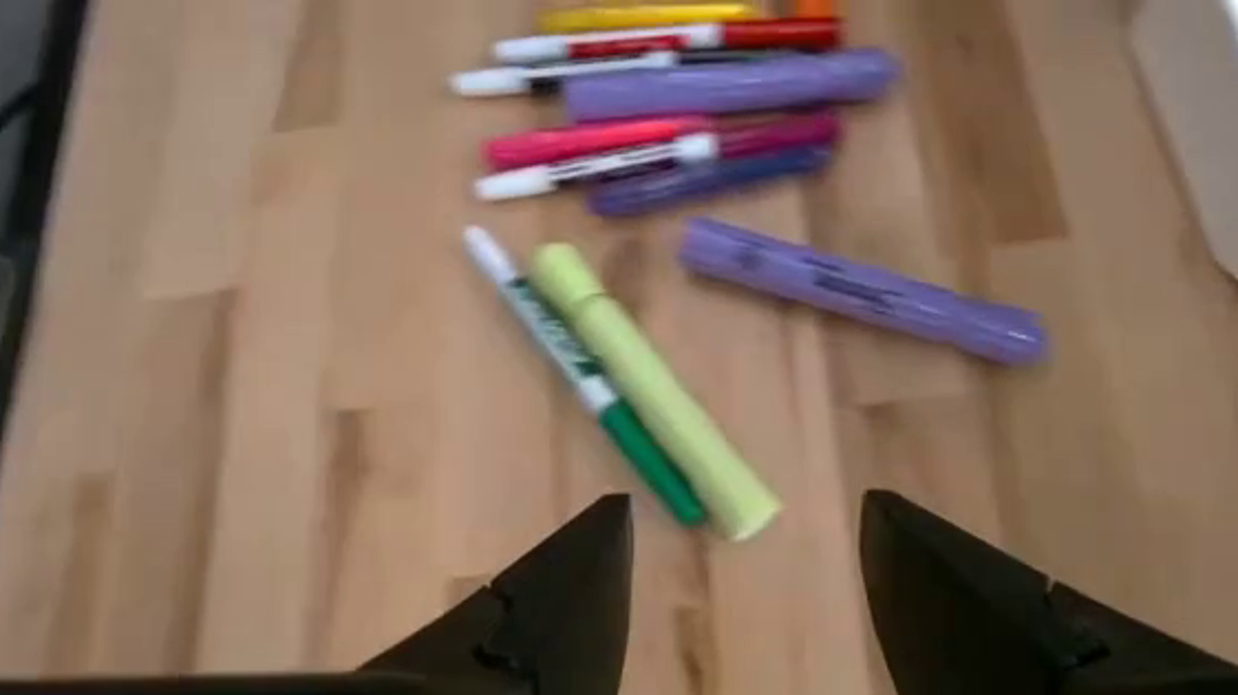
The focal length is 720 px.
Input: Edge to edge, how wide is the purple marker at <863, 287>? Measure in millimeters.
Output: 18 millimeters
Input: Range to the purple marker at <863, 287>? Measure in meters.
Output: 0.230 meters
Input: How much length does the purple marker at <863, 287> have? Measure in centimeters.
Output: 11.9 centimeters
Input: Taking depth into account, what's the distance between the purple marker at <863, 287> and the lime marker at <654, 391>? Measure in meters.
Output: 0.075 meters
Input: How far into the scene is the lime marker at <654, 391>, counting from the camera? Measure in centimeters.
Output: 22.6 centimeters
